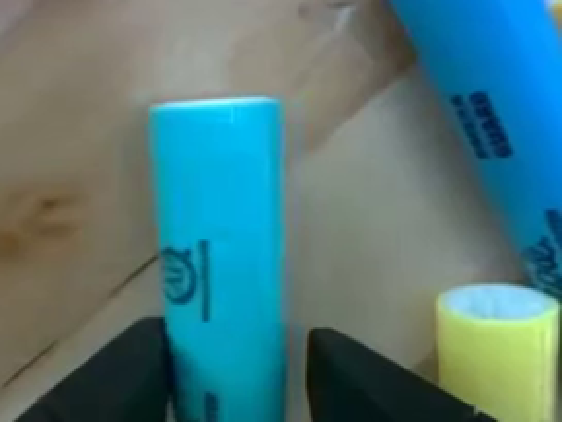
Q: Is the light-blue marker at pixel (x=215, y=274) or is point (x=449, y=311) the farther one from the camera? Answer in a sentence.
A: Between the light-blue marker at pixel (x=215, y=274) and point (x=449, y=311), the greater distance from the camera belongs to point (x=449, y=311).
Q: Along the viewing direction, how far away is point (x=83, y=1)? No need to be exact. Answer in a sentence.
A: Point (x=83, y=1) lies at roughly 9 cm from the camera.
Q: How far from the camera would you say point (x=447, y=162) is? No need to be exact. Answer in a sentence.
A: The camera depth at point (x=447, y=162) is 12 cm.
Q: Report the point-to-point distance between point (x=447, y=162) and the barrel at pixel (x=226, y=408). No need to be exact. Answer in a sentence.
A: The actual distance between point (x=447, y=162) and the barrel at pixel (x=226, y=408) is close to 5 cm.
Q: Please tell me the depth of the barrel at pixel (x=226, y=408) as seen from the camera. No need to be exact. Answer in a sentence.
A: From the lens, the barrel at pixel (x=226, y=408) is about 9 cm away.
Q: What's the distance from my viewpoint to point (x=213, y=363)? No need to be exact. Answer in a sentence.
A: The distance between the camera and point (x=213, y=363) comes out to 9 cm.
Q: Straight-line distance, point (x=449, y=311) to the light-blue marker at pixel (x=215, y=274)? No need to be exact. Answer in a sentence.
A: The Euclidean distance from point (x=449, y=311) to the light-blue marker at pixel (x=215, y=274) measures 4 cm.
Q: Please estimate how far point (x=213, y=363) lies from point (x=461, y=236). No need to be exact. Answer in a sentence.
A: The 3D distance between point (x=213, y=363) and point (x=461, y=236) comes to 5 cm.
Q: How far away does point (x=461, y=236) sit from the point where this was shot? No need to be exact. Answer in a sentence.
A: The photo places point (x=461, y=236) at a depth of 12 cm.
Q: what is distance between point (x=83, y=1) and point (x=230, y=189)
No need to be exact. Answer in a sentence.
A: Going straight from point (x=83, y=1) to point (x=230, y=189) covers 3 cm.
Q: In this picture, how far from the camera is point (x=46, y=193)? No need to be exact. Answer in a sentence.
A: From the lens, point (x=46, y=193) is about 9 cm away.
